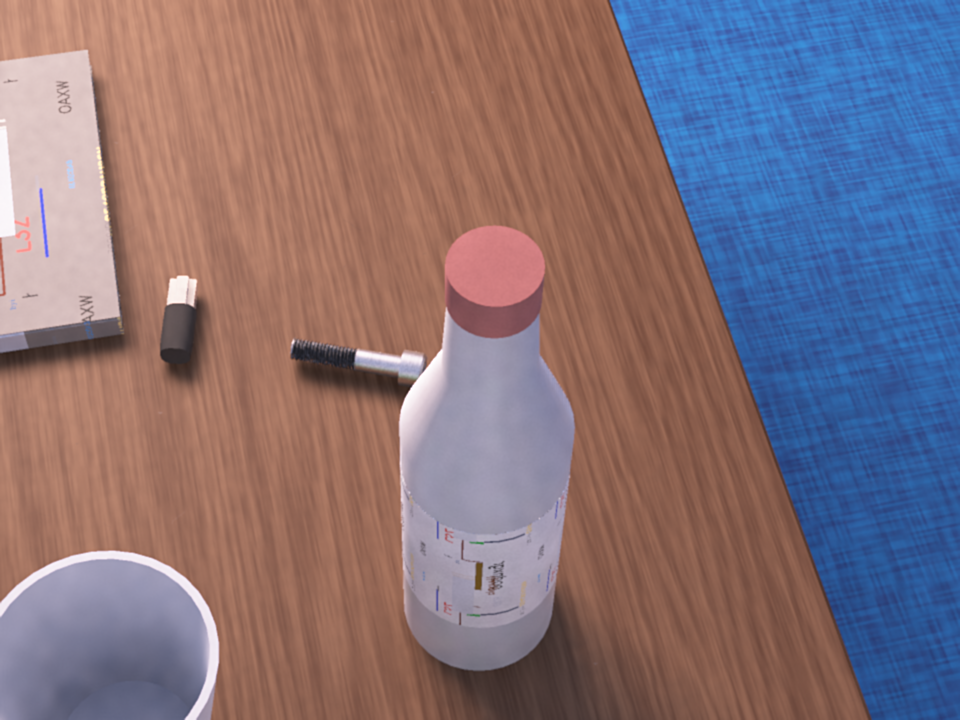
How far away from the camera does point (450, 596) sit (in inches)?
27.17

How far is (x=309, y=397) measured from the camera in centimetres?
80.8

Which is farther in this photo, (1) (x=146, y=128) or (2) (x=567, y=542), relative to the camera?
(1) (x=146, y=128)

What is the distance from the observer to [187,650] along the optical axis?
694 mm

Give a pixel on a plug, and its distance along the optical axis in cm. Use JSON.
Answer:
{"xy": [179, 321], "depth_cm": 81.2}

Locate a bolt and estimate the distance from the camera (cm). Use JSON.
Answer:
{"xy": [362, 360], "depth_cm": 80.5}

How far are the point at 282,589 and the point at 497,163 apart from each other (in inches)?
9.40

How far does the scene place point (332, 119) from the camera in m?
0.893

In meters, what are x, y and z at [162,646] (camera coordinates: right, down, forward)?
(-0.120, 0.108, 0.707)

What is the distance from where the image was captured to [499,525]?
0.639 metres

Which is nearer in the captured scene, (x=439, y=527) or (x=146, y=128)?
(x=439, y=527)

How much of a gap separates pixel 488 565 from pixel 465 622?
0.160 feet

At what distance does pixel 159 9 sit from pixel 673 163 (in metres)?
1.108

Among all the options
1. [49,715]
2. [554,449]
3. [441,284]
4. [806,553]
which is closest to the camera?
[554,449]

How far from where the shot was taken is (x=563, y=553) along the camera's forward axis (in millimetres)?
770

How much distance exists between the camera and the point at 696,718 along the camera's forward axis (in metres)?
0.732

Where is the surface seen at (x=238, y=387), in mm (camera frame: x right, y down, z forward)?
(-104, 12, 810)

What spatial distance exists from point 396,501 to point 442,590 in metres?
0.098

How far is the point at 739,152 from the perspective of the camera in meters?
1.986
